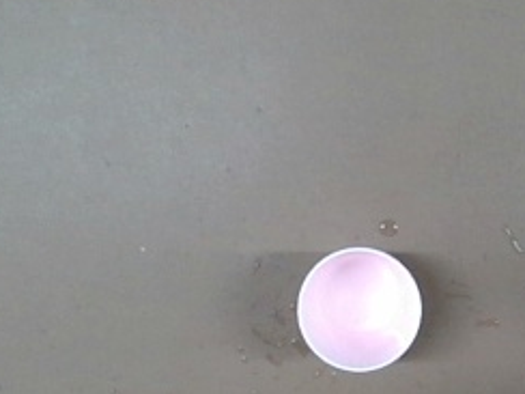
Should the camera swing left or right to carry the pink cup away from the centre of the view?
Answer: left
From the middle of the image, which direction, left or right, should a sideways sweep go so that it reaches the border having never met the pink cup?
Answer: left
